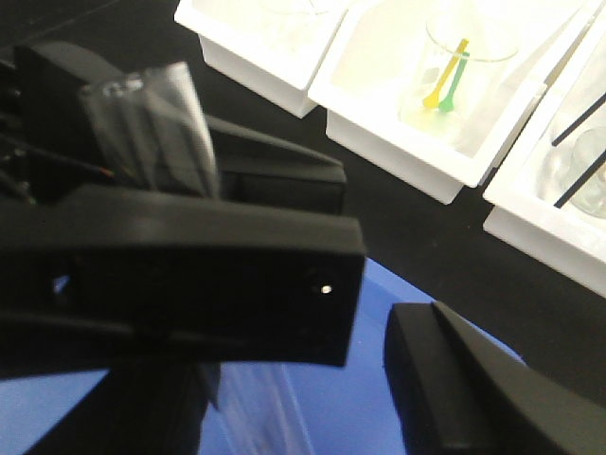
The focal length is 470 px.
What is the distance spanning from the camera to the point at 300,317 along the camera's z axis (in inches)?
2.64

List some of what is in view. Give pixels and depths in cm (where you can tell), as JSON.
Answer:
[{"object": "clear beaker", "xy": [469, 51]}, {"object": "yellow stick", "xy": [446, 74], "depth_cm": 39.8}]

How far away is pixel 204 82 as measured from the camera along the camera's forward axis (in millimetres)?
480

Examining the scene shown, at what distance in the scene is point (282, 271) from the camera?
6.4cm

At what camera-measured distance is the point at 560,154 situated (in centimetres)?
43.6

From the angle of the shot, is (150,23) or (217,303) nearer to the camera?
(217,303)

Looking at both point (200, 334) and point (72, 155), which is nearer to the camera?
point (200, 334)

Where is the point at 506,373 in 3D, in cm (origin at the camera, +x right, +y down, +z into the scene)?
(3.4, 2.6, 7.9)

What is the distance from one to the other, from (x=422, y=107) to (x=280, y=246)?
42.6 centimetres

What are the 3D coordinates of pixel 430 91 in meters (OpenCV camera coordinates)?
(0.118, -0.115, 0.437)

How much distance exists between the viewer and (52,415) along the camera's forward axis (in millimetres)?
271

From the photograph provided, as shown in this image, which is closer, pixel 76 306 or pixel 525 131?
pixel 76 306

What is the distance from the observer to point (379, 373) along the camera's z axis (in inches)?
11.96

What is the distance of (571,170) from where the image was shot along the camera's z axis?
0.403 m

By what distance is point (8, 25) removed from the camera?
0.511m

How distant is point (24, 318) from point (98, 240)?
15 millimetres

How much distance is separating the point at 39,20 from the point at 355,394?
0.514 m
